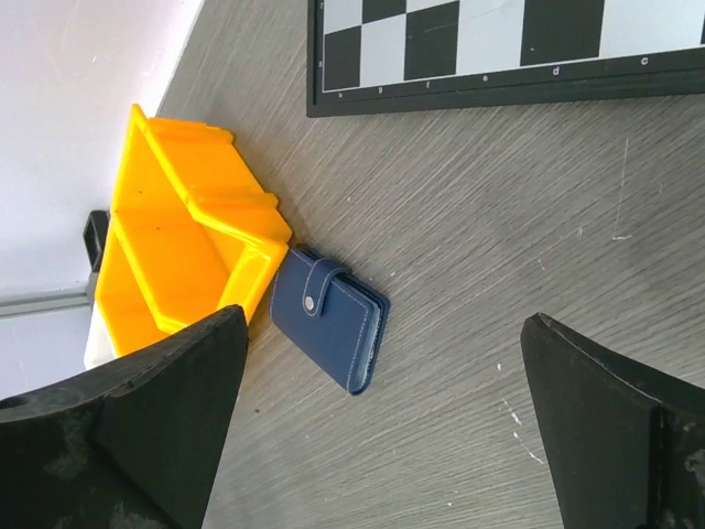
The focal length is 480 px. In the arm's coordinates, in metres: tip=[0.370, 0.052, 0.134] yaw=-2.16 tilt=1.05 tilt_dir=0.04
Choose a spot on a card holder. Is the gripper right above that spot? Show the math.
Card holder: at (327, 308)
Going straight down, the gripper lands at: (562, 283)
Error right in the picture: about -0.159 m
Error up in the picture: about -0.032 m
Picture right, in the arm's axes = (cos(yaw), sin(yaw)) = (cos(-2.16), sin(-2.16)) = (-0.556, -0.831)
Picture up, in the arm's axes = (-sin(yaw), cos(yaw)) = (0.831, -0.556)
Move = error right * picture right + error up * picture up = -0.159 * (-0.556, -0.831) + (-0.032) * (0.831, -0.556) = (0.062, 0.150) m
Target = tip + move = (0.370, 0.052) + (0.062, 0.150) = (0.432, 0.202) m
Distance to move = sqrt(0.062^2 + 0.150^2) = 0.162 m
Lined up (within 0.02 m)? 0.162 >= 0.02, so no
